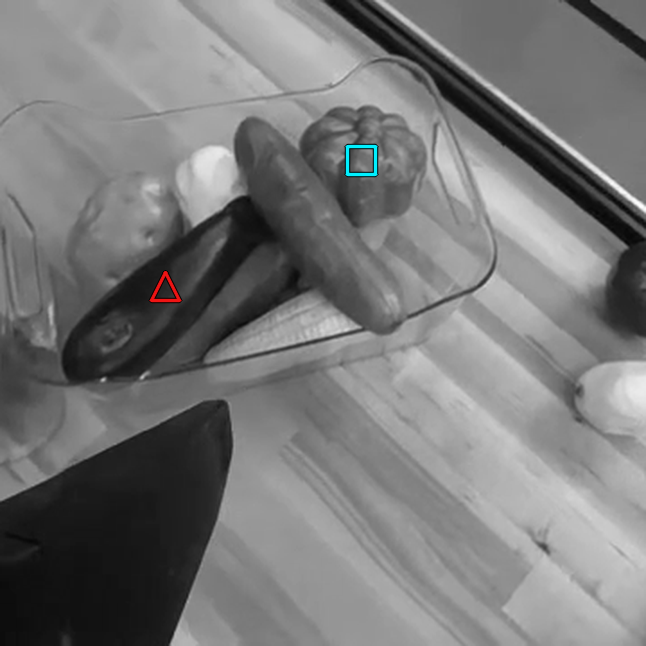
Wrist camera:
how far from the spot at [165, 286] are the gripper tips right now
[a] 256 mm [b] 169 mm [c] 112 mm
a
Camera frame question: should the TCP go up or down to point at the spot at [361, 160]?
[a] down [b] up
b
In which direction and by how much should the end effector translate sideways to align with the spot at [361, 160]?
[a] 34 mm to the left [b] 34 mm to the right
a
